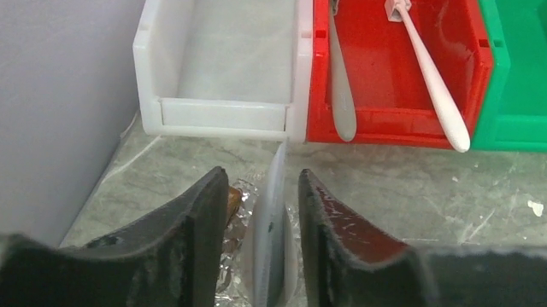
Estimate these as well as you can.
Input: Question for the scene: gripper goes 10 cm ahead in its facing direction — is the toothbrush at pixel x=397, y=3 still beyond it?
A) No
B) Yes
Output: B) Yes
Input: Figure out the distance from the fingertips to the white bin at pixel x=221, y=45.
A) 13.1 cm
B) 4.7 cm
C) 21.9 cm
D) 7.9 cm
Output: C) 21.9 cm
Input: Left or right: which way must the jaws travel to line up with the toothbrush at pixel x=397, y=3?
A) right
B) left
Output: A) right
